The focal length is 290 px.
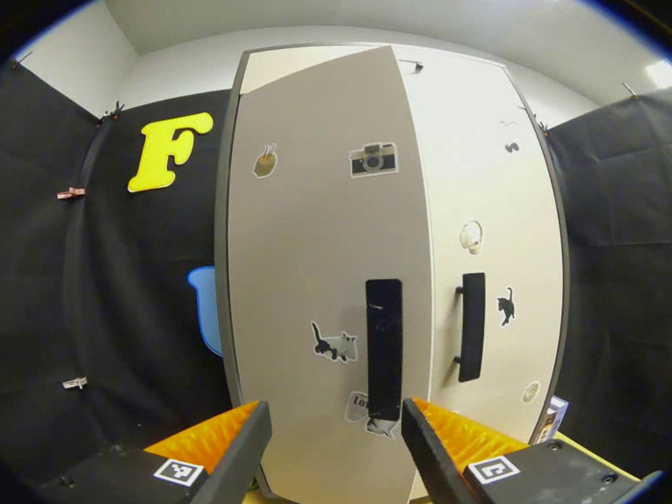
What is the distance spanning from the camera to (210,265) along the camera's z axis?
75.2 centimetres

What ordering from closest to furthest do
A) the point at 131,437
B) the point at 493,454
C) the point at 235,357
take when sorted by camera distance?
1. the point at 493,454
2. the point at 235,357
3. the point at 131,437

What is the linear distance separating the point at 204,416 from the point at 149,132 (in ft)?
3.74

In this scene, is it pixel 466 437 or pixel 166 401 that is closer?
pixel 466 437

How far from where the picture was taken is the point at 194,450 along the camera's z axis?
0.260ft

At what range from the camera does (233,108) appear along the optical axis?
0.39 metres

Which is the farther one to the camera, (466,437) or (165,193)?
(165,193)

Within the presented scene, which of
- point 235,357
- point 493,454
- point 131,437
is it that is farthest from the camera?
point 131,437

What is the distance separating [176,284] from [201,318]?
136 mm

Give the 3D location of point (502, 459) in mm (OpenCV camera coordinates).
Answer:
(64, 87, 63)

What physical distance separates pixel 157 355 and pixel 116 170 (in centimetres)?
73.4

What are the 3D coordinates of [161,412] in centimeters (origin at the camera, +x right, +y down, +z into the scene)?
(-57.8, 58.3, 64.2)

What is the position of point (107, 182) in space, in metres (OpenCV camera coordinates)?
(-0.801, -0.302, 0.720)

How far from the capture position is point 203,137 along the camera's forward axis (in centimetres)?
80.8

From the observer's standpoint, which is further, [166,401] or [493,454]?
[166,401]

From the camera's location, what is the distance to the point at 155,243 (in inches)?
28.85

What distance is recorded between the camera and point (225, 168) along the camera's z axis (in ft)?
1.21

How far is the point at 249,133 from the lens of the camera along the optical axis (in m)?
0.36

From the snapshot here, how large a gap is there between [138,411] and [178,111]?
1.22 meters

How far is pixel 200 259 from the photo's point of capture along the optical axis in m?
0.75

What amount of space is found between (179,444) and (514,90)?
26.84 inches

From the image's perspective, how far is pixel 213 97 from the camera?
2.739ft

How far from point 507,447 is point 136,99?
145.8 cm
